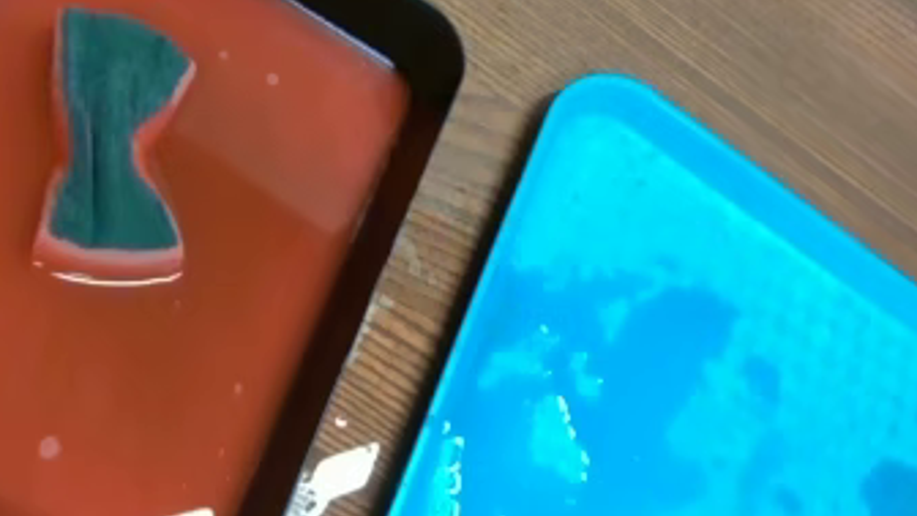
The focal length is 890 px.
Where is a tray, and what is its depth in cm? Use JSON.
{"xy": [743, 462], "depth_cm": 42.4}
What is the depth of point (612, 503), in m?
0.391
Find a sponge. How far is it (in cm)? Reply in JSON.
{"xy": [124, 72], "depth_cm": 31.2}
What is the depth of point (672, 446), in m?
0.410
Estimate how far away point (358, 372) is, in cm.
36.0
